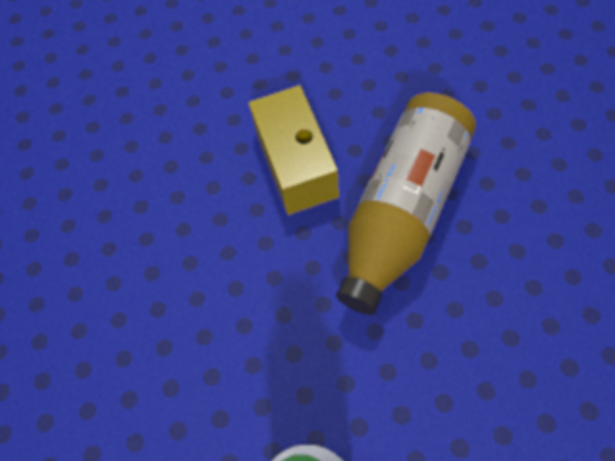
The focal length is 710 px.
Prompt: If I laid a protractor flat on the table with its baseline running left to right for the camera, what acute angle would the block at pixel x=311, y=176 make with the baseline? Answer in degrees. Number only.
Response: 71

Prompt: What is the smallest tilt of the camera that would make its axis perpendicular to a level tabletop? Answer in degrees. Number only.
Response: 26

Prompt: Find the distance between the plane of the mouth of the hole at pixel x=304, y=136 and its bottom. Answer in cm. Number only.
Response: 1.6

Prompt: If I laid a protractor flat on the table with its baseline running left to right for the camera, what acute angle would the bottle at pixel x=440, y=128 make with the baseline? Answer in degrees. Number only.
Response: 65

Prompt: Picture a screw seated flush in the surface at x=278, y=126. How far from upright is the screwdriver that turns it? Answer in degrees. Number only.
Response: 0

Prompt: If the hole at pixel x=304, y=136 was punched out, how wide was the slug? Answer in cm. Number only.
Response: 1.4

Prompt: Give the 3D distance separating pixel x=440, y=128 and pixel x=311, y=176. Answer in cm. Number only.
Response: 10.1

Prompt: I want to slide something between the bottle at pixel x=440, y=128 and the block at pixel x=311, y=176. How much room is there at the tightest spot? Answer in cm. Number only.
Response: 2.3

